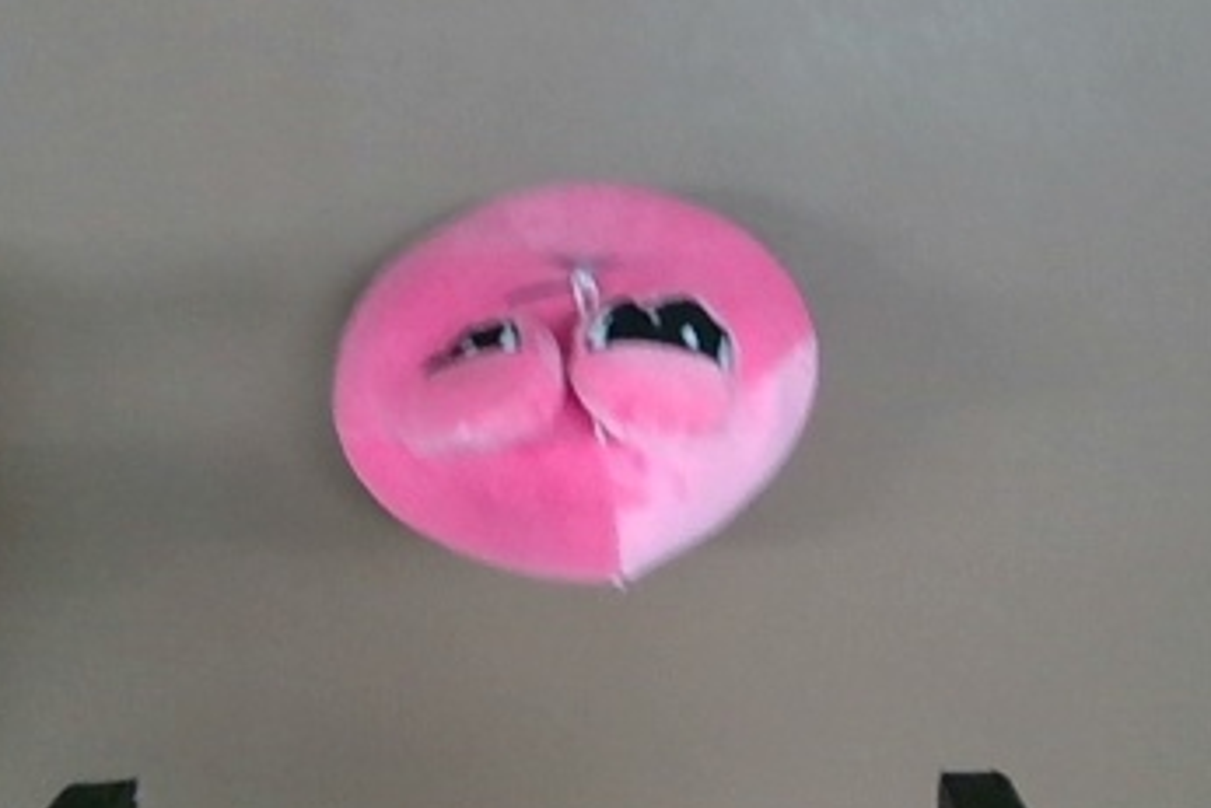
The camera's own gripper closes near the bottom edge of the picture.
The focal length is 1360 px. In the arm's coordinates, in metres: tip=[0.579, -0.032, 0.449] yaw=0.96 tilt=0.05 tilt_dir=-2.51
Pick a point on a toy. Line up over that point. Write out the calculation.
Toy: pixel (579, 369)
Where the gripper would land: (628, 407)
Offset right in the picture ≈ -0.015 m
Offset up in the picture ≈ 0.011 m
Picture right, in the arm's axes = (cos(yaw), sin(yaw)) = (cos(0.96), sin(0.96)) = (0.574, 0.819)
Picture up, in the arm's axes = (-sin(yaw), cos(yaw)) = (-0.819, 0.574)
Move = offset right × picture right + offset up × picture up = -0.015 × (0.574, 0.819) + 0.011 × (-0.819, 0.574) = (-0.018, -0.006) m
Goal = tip + move = (0.579, -0.032) + (-0.018, -0.006) = (0.561, -0.038) m
Distance to move = √((-0.018)² + (-0.006)²) = 0.019 m
Already lined up (within 0.02 m)? 0.019 < 0.02, so yes
